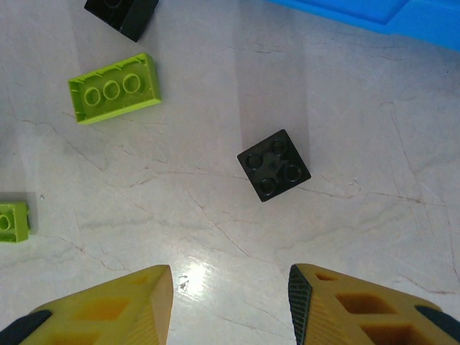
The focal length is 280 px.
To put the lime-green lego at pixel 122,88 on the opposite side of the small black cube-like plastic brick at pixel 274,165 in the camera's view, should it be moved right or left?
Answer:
right
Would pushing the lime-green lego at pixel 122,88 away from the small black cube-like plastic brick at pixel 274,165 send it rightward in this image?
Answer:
no
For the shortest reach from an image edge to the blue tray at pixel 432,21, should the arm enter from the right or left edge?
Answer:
right
